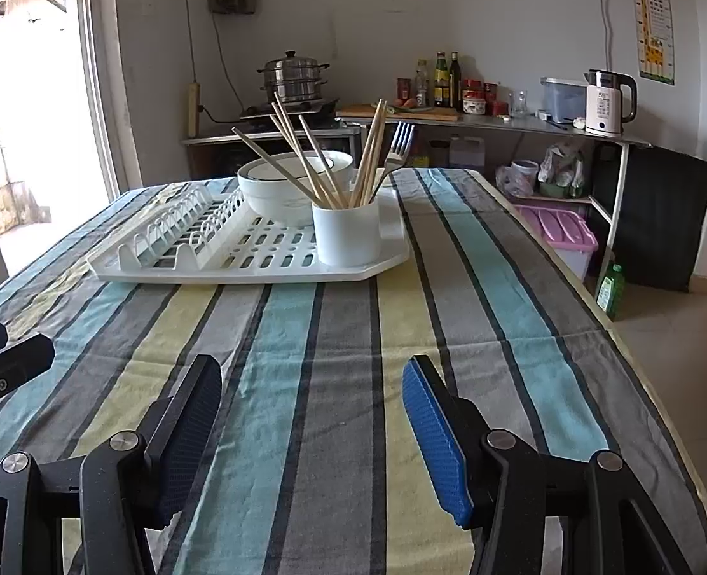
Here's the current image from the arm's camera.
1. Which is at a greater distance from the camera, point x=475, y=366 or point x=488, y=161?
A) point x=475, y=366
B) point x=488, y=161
B)
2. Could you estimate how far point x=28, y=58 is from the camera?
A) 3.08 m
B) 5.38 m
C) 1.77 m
C)
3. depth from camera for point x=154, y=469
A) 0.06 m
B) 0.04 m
A)
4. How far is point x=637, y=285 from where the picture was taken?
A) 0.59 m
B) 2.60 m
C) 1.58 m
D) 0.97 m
C)
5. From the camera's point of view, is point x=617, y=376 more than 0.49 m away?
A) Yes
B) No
B)
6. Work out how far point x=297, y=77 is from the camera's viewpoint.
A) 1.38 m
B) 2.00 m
A)
